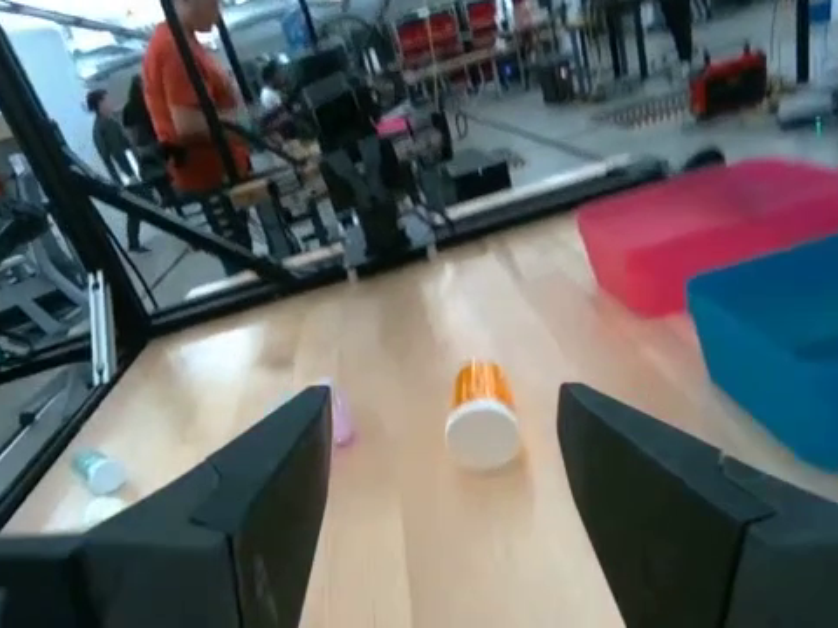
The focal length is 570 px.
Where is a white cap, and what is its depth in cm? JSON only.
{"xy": [482, 430], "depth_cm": 33.5}
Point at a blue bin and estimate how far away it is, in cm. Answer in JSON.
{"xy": [828, 321], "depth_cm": 36.9}
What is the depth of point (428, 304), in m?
0.61
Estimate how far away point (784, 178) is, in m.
0.49
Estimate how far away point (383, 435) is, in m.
0.41
